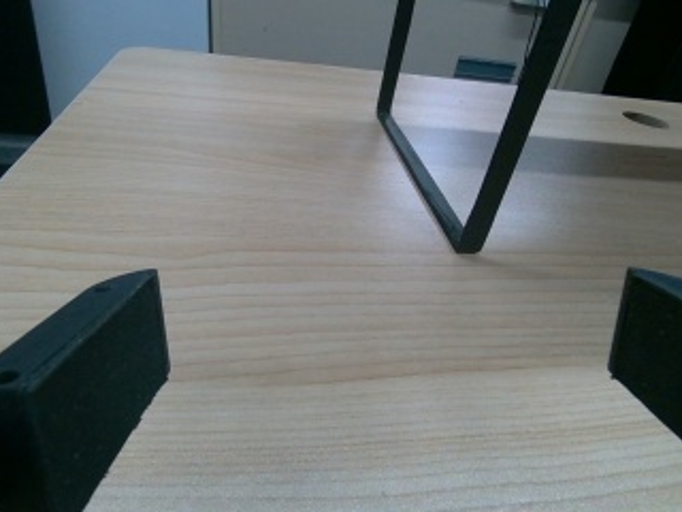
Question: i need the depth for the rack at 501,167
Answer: I'd estimate 168 millimeters.

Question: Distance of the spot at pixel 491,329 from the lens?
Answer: I'd estimate 163 millimeters.

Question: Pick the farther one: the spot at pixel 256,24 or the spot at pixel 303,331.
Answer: Looks like the spot at pixel 256,24.

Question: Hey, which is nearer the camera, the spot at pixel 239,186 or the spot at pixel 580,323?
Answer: the spot at pixel 580,323

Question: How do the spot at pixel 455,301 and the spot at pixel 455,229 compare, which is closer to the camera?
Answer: The spot at pixel 455,301 is closer to the camera.

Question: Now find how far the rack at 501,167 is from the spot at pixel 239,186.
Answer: I'd say 119 millimeters.

